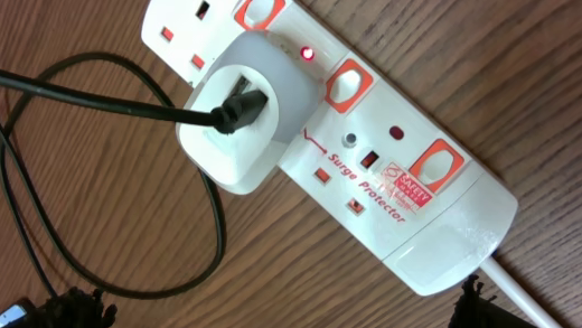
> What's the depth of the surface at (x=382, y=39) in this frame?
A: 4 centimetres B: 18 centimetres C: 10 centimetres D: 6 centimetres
B
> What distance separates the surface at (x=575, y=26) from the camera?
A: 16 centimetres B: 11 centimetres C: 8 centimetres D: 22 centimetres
A
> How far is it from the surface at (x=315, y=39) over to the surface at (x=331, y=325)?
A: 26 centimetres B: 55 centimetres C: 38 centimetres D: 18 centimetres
D
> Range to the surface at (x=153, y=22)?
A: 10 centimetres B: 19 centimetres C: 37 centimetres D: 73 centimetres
B
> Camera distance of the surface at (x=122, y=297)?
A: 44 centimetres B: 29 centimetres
B
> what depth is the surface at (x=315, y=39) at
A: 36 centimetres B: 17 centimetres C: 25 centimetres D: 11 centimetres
B
